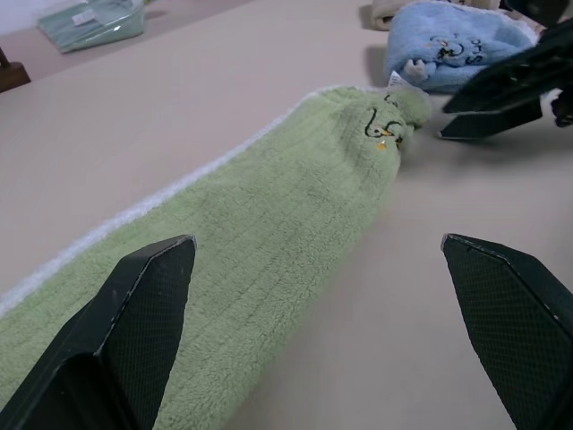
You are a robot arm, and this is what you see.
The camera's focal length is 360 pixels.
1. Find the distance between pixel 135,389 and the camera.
0.064 m
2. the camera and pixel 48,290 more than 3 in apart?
yep
